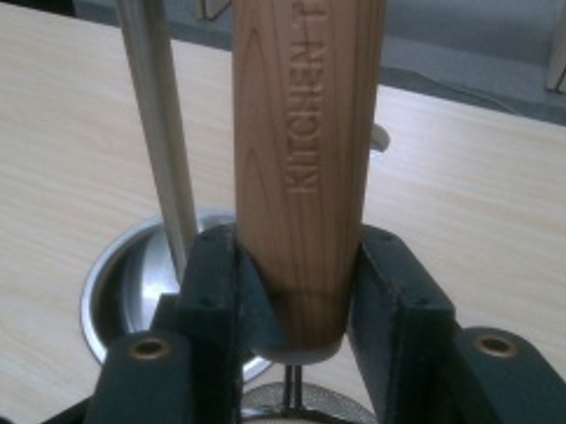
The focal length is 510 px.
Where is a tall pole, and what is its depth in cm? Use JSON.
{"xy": [153, 101], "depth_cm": 23.4}
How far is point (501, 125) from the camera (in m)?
0.447
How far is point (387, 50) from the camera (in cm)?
194.1
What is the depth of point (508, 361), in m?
0.067
